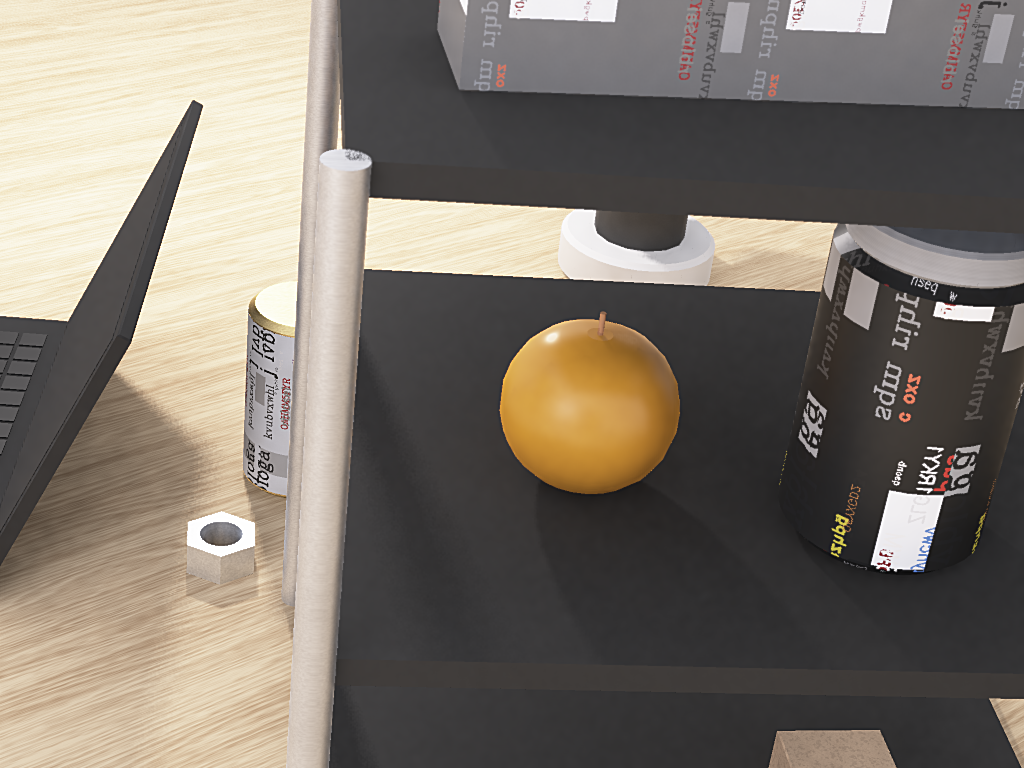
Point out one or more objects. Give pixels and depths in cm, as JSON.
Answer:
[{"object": "nut", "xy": [220, 548], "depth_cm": 106.2}]

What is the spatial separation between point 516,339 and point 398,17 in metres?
0.244

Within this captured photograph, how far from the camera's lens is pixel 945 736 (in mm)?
998

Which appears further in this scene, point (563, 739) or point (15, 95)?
point (15, 95)

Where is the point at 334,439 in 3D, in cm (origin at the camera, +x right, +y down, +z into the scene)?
(-6.0, 1.9, 62.8)

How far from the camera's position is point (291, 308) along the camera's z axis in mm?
1104

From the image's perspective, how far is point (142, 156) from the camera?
1.552 m

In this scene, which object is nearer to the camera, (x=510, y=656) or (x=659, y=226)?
(x=510, y=656)

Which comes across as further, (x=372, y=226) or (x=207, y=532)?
(x=372, y=226)

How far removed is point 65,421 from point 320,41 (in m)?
0.247

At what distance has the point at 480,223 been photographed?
59.43 inches

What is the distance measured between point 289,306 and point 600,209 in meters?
0.530

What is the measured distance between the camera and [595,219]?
4.738 feet

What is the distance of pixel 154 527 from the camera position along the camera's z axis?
3.632 ft

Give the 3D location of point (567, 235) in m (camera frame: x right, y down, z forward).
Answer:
(0.043, -0.115, 1.432)

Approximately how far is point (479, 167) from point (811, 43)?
0.143m

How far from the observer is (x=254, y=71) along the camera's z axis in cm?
173.9

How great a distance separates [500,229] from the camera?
150.4 cm
